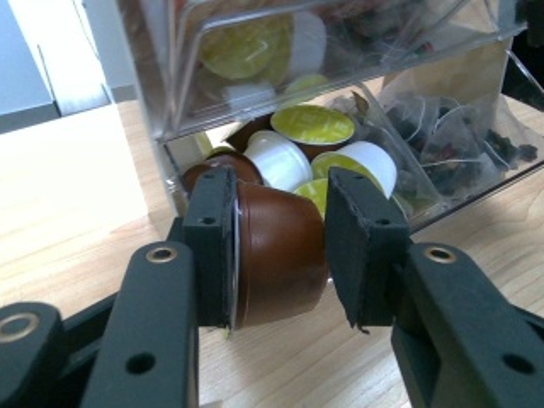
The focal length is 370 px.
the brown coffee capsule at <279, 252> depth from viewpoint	10.1 cm.
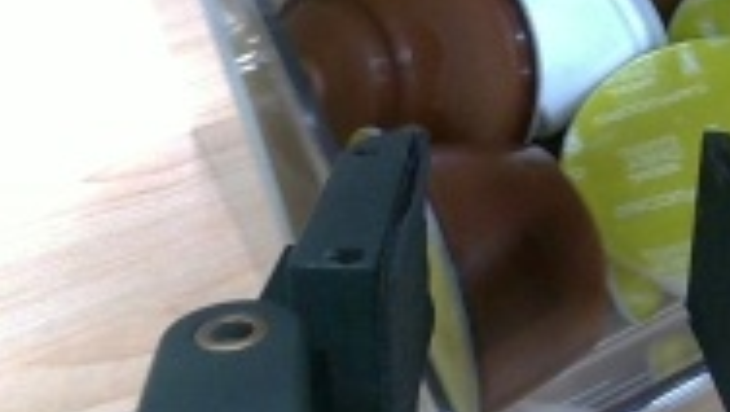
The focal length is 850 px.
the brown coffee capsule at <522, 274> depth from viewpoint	10.4 cm.
